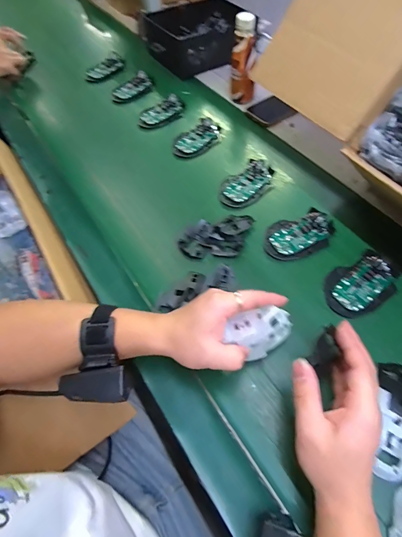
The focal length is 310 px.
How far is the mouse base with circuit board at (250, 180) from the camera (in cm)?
55.1
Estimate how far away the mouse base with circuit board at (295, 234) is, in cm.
48.4
